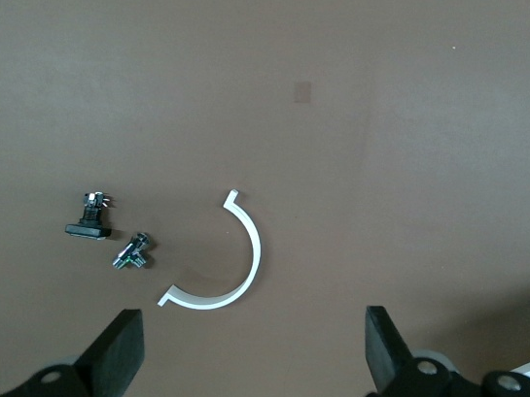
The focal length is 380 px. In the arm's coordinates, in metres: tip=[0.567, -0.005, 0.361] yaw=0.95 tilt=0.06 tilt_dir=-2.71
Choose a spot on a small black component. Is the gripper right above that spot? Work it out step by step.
Small black component: pixel (89, 227)
Where the gripper would land: (286, 202)
Offset right in the picture ≈ -0.271 m
Offset up in the picture ≈ -0.028 m
Picture right, in the arm's axes = (cos(yaw), sin(yaw)) = (cos(0.95), sin(0.95)) = (0.582, 0.813)
Picture up, in the arm's axes = (-sin(yaw), cos(yaw)) = (-0.813, 0.582)
Move = offset right × picture right + offset up × picture up = -0.271 × (0.582, 0.813) + (-0.028) × (-0.813, 0.582) = (-0.135, -0.237) m
Target = tip + move = (0.567, -0.005) + (-0.135, -0.237) = (0.432, -0.242) m
Distance to move = √((-0.135)² + (-0.237)²) = 0.273 m
Lined up (within 0.02 m)? 0.273 ≥ 0.02, so no
